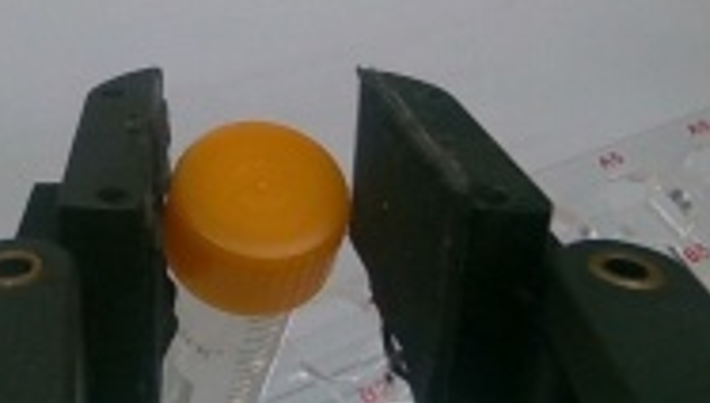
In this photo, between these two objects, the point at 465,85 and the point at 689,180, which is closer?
the point at 689,180

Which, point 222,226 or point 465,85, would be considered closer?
point 222,226

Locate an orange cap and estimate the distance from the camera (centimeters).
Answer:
(256, 211), 8.5 centimeters

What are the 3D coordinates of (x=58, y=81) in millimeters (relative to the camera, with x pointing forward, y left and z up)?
(253, 95, 38)

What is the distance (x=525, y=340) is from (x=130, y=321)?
0.114 feet

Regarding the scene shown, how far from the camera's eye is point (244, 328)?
9.3 centimetres

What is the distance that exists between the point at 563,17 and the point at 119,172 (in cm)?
27.4

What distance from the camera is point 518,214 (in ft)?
0.24

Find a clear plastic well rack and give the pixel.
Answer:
(704,226)

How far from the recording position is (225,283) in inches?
3.38

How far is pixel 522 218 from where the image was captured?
2.90 inches

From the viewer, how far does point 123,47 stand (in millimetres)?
268

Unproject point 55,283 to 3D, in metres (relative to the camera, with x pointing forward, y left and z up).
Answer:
(0.064, 0.024, -0.007)

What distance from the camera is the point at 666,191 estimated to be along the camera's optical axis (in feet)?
0.60

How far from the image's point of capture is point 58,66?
25.6cm

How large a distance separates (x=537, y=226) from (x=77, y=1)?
243 mm

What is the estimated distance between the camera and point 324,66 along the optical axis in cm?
28.2

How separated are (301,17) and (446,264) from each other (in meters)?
0.23

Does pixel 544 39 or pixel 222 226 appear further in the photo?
pixel 544 39
